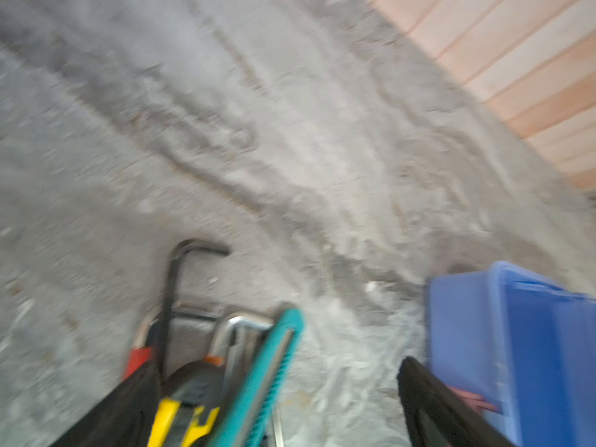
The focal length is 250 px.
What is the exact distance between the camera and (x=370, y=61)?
13.87 inches

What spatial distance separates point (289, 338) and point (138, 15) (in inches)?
11.16

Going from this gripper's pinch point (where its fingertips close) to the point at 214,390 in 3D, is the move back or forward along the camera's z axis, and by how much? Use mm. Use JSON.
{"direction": "forward", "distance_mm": 59}

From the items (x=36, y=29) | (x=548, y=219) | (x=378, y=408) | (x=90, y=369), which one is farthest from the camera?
(x=548, y=219)

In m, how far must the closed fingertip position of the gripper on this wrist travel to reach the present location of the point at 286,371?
0.109

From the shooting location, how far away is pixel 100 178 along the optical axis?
0.168m

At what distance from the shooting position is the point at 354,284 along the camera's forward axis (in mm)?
255

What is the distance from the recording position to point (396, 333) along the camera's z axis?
267 mm

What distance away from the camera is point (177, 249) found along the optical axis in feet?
0.539

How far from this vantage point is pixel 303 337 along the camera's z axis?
0.216m

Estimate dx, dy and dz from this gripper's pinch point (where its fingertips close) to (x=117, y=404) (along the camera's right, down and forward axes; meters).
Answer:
(-0.044, -0.004, -0.025)

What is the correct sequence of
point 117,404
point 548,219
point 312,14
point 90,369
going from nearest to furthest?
point 117,404 → point 90,369 → point 312,14 → point 548,219

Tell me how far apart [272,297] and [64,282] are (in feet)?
0.466

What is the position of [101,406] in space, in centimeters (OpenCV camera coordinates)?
(-5.6, 4.9, 6.6)

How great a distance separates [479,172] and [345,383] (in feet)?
1.244

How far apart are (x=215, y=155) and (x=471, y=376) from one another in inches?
11.46

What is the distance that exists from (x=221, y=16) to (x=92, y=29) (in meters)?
0.116

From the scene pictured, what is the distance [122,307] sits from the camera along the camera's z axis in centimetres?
15.8

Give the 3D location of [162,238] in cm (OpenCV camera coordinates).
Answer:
(-10.1, 1.1, 17.9)

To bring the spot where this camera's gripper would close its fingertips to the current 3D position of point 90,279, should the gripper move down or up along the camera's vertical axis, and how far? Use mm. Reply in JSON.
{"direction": "up", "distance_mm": 19}

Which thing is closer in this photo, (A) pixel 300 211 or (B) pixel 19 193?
(B) pixel 19 193

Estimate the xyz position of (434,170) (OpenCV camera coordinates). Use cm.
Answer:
(18.9, -6.8, 36.7)

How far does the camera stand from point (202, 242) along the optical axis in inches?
7.04

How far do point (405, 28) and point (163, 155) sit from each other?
0.423 meters

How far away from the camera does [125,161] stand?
178 millimetres

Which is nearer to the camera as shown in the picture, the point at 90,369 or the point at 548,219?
the point at 90,369

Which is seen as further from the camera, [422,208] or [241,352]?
[422,208]
